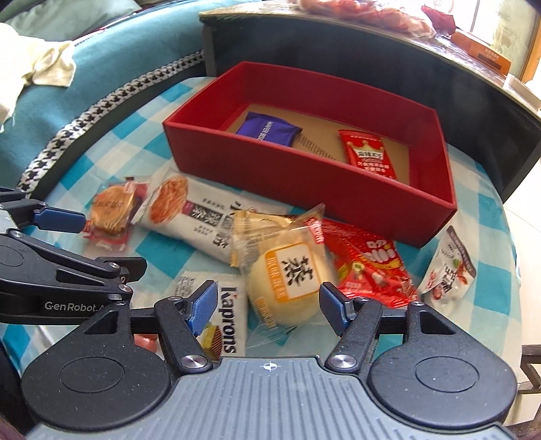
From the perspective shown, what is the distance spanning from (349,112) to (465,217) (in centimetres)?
20.7

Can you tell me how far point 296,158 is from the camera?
19.4cm

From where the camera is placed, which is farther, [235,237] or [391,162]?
[391,162]

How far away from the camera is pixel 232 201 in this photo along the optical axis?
0.225 m

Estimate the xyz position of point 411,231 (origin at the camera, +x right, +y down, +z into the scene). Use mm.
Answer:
(130, 3, 206)

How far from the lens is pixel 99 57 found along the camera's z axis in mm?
237

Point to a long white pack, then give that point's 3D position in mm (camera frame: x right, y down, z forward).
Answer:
[192,213], at (-69, -14, 220)

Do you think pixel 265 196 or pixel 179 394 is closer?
pixel 179 394

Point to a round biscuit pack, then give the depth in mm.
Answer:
(112, 210), 217 mm

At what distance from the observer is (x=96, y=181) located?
267 mm

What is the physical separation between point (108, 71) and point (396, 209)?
40.3cm

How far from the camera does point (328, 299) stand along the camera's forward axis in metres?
0.114

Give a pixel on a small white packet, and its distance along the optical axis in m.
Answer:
(449, 267), 0.194 m

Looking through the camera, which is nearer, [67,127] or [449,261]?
[449,261]

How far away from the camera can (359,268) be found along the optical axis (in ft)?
0.561

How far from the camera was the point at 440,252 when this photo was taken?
19.9cm

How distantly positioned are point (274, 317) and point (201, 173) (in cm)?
17.1

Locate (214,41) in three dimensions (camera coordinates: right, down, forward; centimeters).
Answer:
(-9.7, -33.0, 34.9)

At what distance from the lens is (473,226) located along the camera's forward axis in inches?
9.05

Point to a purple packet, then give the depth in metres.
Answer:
(268, 128), 0.291 metres

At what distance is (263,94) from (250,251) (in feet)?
0.890

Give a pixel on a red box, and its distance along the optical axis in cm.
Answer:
(304, 176), 20.8 cm

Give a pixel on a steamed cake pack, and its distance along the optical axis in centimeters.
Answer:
[287,281], 16.3 centimeters
